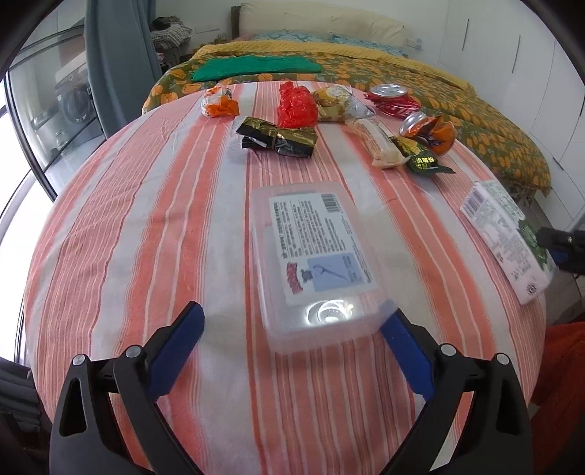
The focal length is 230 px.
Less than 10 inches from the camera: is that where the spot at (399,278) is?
yes

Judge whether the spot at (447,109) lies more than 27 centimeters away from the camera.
yes

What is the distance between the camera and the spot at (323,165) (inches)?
Close to 7.9 inches.

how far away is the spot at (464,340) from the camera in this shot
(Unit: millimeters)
It's 104 millimeters away.

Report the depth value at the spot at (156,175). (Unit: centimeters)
Somewhere near 19.0 centimeters.

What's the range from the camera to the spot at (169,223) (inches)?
Somewhere near 6.0 inches.

